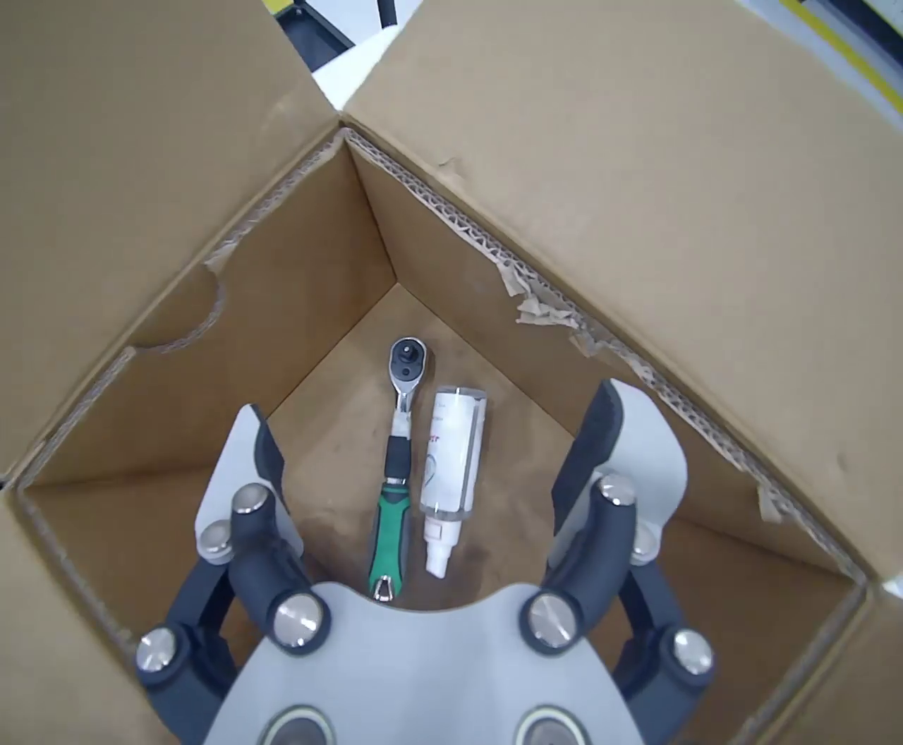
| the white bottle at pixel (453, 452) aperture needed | 3.8 centimetres. |
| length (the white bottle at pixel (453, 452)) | 14.1 centimetres. |
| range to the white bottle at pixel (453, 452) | 25.0 centimetres. |
